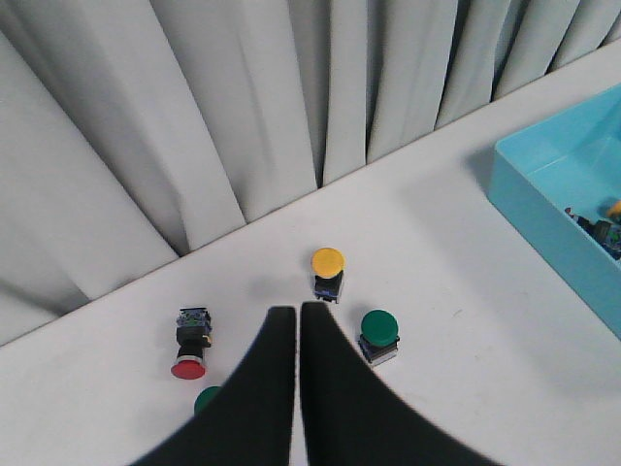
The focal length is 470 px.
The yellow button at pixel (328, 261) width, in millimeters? ~37 mm
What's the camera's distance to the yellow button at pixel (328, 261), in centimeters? ~54 cm
